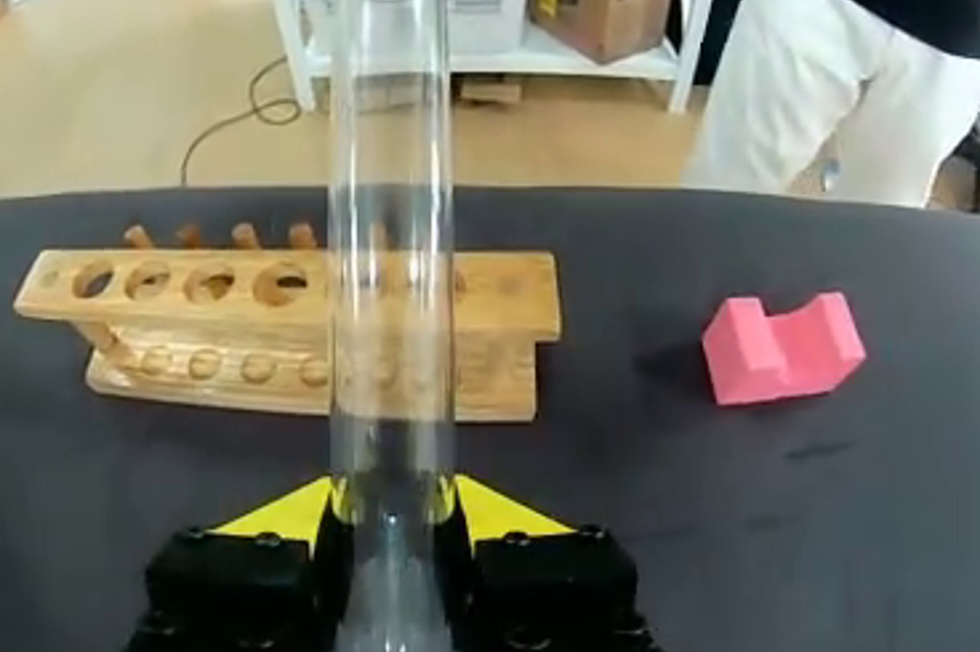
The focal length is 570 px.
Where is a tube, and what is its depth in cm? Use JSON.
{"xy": [395, 272], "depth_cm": 9.8}
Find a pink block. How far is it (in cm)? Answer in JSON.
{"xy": [802, 352], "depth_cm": 24.0}
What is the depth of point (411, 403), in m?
0.099
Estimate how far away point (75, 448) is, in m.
0.262
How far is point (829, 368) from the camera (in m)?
0.226
